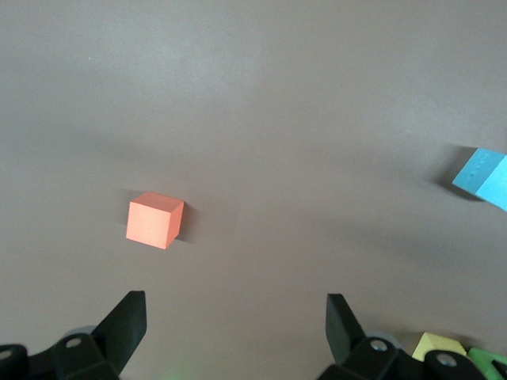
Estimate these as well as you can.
Q1. Rotate this image 180 degrees: would the yellow block seen at <430, 342> then appear lower than the orange block seen at <154, 223>? Format: JSON
A1. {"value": "no"}

Q2. Does the blue block seen at <483, 177> appear somewhere other than right of the photo's centre? Format: JSON
A2. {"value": "no"}

Q3. Counting pixel rows from the top of the image, which of the yellow block seen at <430, 342> or the orange block seen at <154, 223> has the lower row index? Format: JSON
A3. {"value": "the orange block"}

Q4. Working right-to-left across the frame, which of the blue block seen at <483, 177> and the orange block seen at <154, 223> gets handled last, the orange block seen at <154, 223> or the blue block seen at <483, 177>? Format: JSON
A4. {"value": "the orange block"}

Q5. Counting objects from the left edge of the photo, would the orange block seen at <154, 223> be counted before the yellow block seen at <430, 342>? Format: JSON
A5. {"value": "yes"}

